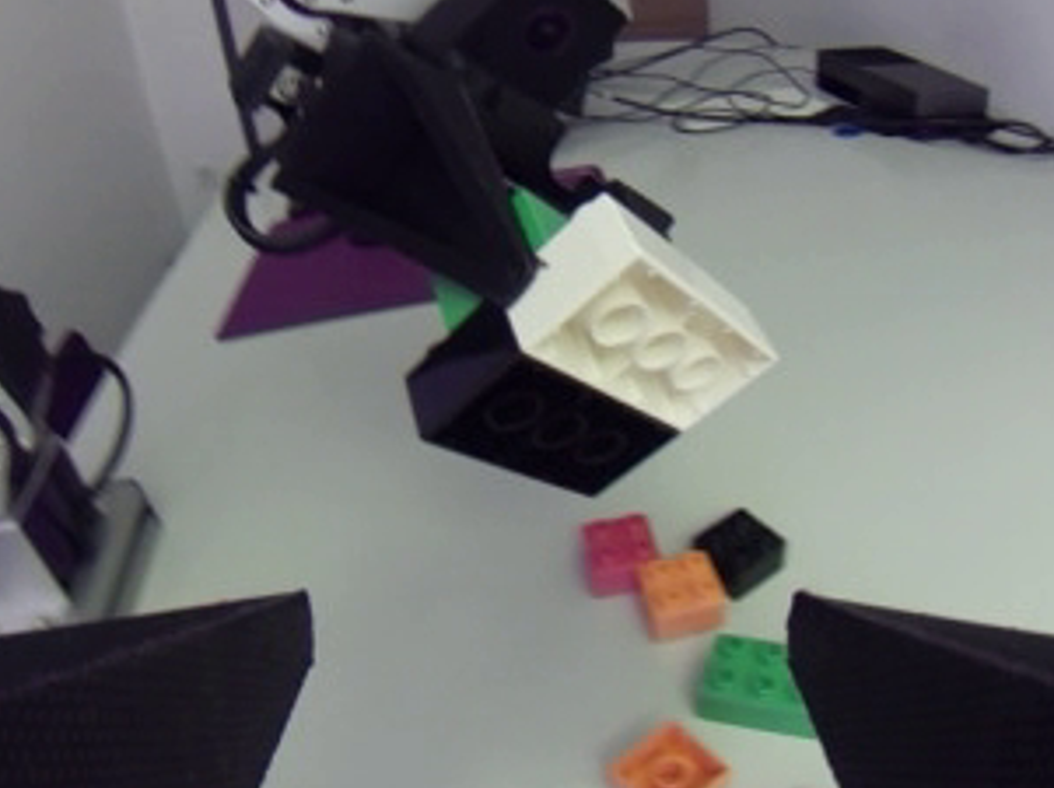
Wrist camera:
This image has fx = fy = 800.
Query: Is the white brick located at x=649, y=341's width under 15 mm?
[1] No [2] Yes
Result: 1
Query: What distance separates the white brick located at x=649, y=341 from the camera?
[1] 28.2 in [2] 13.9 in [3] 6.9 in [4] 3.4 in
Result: 3
